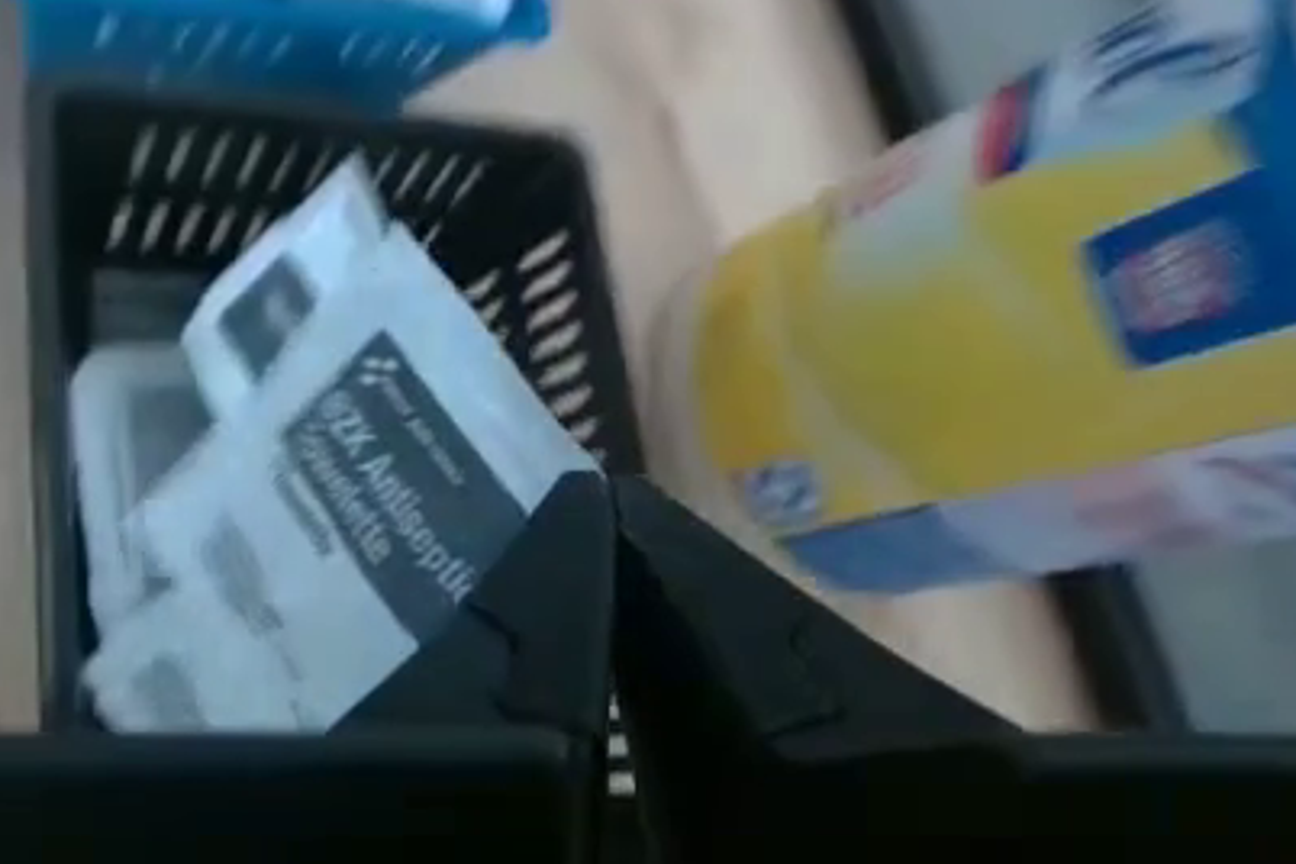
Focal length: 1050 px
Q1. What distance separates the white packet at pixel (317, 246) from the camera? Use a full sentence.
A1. From the lens, the white packet at pixel (317, 246) is about 19.6 centimetres away.

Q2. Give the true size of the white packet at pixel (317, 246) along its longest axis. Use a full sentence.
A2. In real life, the white packet at pixel (317, 246) is about 5.3 centimetres long.

